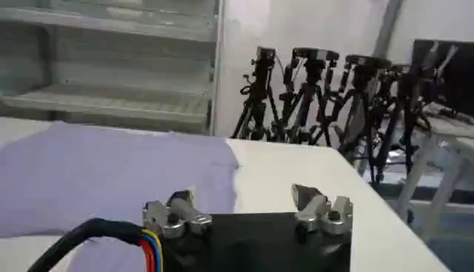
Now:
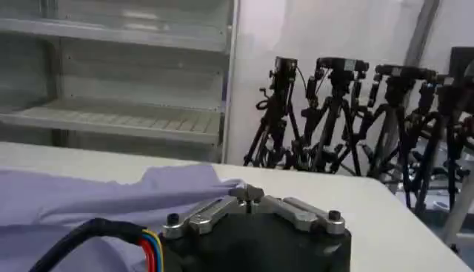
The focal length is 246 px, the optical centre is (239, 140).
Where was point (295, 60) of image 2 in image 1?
[274, 50]
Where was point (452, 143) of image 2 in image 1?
[408, 123]
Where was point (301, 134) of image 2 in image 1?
[279, 116]
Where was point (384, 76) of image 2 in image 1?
[352, 65]
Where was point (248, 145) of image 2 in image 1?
[233, 126]
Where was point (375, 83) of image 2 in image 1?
[345, 71]
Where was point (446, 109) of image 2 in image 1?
[403, 94]
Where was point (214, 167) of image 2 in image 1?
[204, 139]
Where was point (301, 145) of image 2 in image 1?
[280, 125]
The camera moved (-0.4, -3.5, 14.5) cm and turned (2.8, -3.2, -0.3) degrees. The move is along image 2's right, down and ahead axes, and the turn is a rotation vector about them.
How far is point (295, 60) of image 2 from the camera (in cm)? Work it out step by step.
Match in image 1: (274, 50)
Lens distortion: small
Without the rotation = (274, 50) rotated by (-2.8, 3.2, 0.3) degrees = (288, 63)
Shift in x = 288 - 295 = -7 px, too small to triangulate
Depth by eye ≈ 96.4 cm
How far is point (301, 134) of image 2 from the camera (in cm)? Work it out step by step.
Match in image 1: (279, 116)
Lens distortion: small
Without the rotation = (279, 116) rotated by (-2.8, 3.2, 0.3) degrees = (293, 128)
Shift in x = 293 - 301 = -8 px, too small to triangulate
Depth by eye ≈ 124.0 cm
